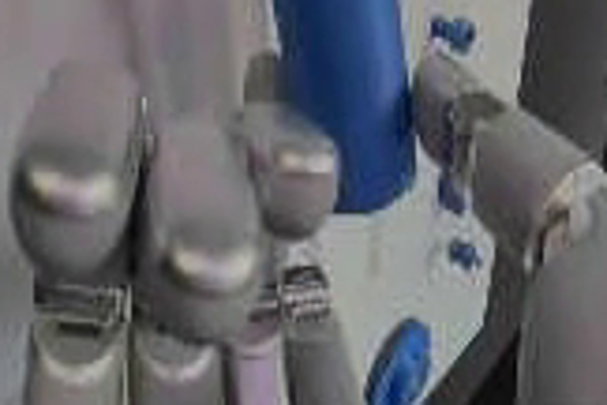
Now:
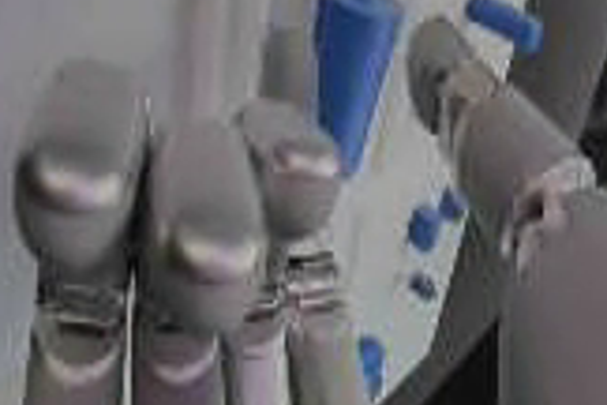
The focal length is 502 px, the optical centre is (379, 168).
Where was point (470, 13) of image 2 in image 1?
out of view
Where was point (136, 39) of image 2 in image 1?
[60, 13]
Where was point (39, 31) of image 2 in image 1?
out of view
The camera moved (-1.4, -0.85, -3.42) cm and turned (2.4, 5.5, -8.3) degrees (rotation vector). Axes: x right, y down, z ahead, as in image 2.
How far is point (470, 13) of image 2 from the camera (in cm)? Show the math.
Match in image 1: out of view, so can't triangulate
Estimated depth ≈ 27.5 cm
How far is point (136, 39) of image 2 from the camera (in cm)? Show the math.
Match in image 1: (60, 13)
Lens distortion: too large to triangulate
Estimated depth ≈ 13.8 cm
